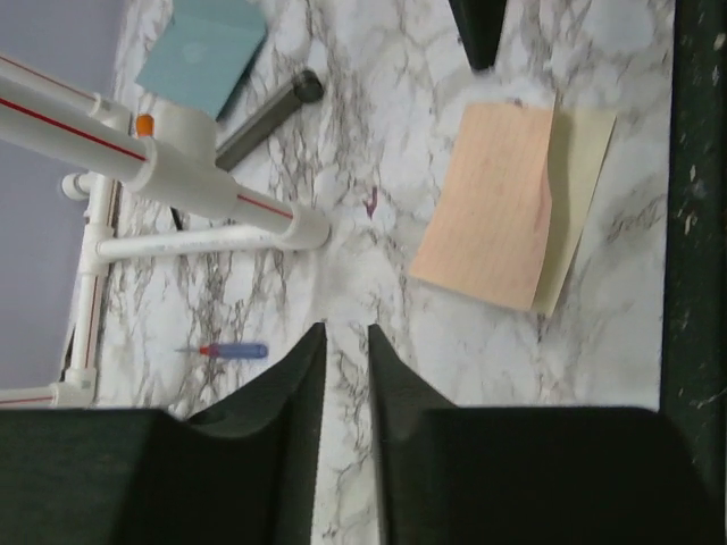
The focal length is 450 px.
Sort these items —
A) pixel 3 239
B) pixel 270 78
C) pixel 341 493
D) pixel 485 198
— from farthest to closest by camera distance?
1. pixel 3 239
2. pixel 270 78
3. pixel 341 493
4. pixel 485 198

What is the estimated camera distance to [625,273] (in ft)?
0.874

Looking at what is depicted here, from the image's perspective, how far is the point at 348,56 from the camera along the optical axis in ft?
1.352

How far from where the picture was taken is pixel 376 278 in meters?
0.361

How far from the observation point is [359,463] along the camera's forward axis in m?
0.345

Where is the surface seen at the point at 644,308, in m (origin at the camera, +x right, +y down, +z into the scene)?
(0.163, 0.018, 0.259)

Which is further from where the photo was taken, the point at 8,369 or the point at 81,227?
the point at 81,227

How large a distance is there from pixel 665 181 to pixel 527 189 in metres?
0.080

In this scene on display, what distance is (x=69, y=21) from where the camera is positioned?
2.085ft

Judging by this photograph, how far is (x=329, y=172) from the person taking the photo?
40.4cm

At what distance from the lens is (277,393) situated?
89mm

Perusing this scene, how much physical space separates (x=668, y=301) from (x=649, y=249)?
0.106 ft

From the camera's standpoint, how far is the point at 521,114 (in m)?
0.315

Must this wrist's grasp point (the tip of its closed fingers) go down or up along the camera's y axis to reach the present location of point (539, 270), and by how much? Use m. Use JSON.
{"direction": "up", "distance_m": 0.024}

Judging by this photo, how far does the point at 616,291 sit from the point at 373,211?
0.190 meters

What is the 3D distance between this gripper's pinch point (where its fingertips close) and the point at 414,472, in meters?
0.103

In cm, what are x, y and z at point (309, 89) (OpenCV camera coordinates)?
(-5.3, -17.4, 40.8)

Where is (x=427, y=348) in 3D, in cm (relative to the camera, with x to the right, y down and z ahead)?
(4.4, 5.2, 32.8)

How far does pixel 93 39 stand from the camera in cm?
66.2

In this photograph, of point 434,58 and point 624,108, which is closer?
point 624,108

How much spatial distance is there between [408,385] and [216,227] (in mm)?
389

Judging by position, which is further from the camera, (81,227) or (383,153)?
(81,227)

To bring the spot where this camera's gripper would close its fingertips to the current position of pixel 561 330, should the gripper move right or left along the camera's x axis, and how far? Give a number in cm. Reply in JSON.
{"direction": "right", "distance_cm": 13.0}

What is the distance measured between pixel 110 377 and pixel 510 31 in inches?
22.51

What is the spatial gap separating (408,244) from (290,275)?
0.404ft

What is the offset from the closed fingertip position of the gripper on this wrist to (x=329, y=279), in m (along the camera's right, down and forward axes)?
(-0.026, -0.017, 0.237)

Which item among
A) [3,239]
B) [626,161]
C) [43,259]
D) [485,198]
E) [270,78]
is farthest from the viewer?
[43,259]
